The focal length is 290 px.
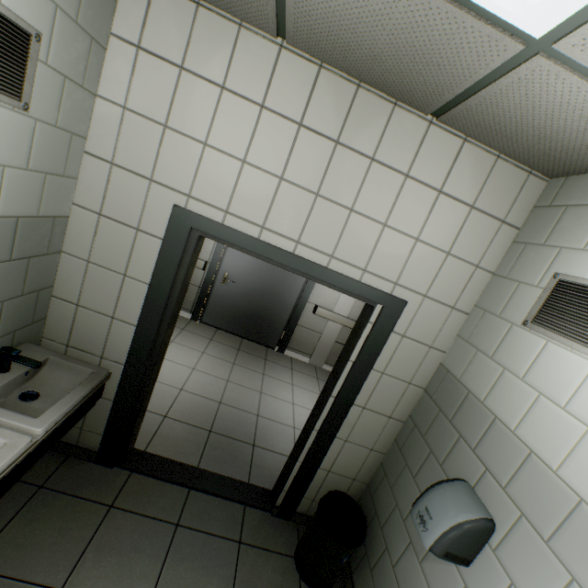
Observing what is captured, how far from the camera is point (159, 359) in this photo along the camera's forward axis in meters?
2.26

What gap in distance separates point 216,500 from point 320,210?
2525 millimetres

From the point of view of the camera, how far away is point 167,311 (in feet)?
6.89

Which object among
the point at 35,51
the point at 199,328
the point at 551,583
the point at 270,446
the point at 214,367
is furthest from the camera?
the point at 199,328

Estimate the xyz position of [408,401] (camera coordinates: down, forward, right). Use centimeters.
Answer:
(85, 234, 91)

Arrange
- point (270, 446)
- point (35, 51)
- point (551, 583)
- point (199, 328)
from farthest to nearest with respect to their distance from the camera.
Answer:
1. point (199, 328)
2. point (270, 446)
3. point (35, 51)
4. point (551, 583)

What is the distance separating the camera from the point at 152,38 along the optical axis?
1.68m

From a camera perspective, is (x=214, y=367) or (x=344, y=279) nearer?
(x=344, y=279)

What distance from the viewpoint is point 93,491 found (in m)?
2.20

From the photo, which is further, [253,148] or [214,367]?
[214,367]

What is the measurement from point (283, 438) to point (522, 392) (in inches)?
105

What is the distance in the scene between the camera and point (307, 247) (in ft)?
6.59

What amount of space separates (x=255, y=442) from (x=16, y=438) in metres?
2.33

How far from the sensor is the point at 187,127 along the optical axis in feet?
5.90

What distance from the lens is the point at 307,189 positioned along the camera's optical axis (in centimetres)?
191

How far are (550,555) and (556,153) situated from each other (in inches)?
76.2

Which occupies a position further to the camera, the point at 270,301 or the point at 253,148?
the point at 270,301

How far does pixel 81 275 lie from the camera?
202 cm

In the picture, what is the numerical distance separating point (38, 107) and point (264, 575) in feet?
10.5

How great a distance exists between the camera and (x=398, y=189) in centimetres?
193

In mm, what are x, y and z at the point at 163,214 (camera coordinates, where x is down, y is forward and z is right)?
(-521, 1928, -852)

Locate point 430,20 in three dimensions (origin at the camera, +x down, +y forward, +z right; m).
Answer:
(-1.05, 1.13, 0.53)

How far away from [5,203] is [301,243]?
158 centimetres
